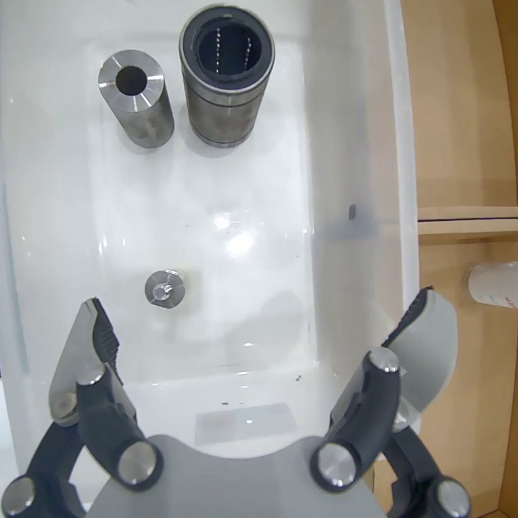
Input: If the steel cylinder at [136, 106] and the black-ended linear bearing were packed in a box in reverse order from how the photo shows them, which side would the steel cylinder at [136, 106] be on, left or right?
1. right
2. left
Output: 1
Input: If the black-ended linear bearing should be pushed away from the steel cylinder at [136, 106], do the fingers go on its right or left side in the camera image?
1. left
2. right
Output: 1
